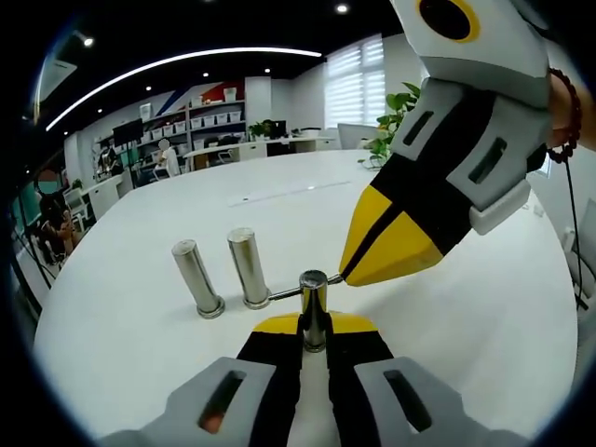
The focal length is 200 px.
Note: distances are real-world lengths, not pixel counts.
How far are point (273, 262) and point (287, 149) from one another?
13.111ft

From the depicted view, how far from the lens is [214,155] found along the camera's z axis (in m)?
3.954

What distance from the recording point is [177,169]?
10.811 feet

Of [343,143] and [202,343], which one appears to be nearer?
[202,343]

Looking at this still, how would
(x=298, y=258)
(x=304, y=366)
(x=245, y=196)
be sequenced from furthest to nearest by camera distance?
(x=245, y=196) → (x=298, y=258) → (x=304, y=366)

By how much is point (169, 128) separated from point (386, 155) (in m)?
5.292

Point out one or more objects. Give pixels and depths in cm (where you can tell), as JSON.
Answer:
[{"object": "thin cotter pin", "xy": [278, 295]}, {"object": "upright metal pin", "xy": [315, 299], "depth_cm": 9.2}]

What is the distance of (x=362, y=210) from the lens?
0.098 metres

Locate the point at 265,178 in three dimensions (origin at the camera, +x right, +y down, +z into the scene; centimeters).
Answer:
(-12.4, -13.6, 53.8)

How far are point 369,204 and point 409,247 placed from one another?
0.033m

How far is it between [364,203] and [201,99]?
5582 millimetres

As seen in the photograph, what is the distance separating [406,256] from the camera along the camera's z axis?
0.072 metres

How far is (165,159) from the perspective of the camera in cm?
310.3

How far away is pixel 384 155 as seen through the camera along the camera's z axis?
1.945 ft

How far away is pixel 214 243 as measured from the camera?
0.785 ft

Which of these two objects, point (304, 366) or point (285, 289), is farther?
point (285, 289)

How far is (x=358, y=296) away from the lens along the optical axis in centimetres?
16.0

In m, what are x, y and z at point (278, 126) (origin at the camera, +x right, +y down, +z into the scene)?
(-0.591, -1.932, 3.429)
